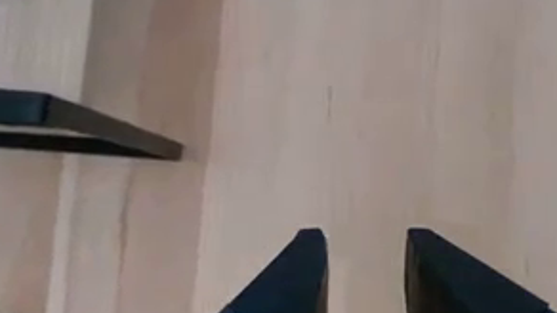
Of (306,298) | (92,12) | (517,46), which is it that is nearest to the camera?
(306,298)

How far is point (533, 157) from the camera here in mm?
371

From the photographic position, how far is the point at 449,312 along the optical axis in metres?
0.08

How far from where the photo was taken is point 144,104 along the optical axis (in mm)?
402

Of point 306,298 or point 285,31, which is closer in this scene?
point 306,298

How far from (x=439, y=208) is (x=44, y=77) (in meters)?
0.24

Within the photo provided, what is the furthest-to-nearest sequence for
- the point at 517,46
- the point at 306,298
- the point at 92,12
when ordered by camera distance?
1. the point at 517,46
2. the point at 92,12
3. the point at 306,298

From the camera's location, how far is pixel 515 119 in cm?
37.4

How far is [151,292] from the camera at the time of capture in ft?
1.28

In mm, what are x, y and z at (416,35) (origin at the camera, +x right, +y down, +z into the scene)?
(87, -77, 385)

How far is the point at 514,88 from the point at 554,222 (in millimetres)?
85

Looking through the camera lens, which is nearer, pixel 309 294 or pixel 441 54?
pixel 309 294

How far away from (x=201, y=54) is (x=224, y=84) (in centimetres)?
2.5

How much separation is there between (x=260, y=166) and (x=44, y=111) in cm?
18.4

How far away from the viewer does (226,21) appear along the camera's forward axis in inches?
15.76

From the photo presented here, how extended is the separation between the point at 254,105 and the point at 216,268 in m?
0.10

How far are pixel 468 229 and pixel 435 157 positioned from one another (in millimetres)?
48

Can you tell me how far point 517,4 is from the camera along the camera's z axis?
1.245 feet

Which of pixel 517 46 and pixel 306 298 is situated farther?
pixel 517 46

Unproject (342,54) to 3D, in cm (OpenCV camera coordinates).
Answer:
(4.1, -6.5, 39.0)

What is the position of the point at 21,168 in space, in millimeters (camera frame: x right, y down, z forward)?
(-166, 8, 406)

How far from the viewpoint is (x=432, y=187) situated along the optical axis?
376 millimetres

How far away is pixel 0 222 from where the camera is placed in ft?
1.33
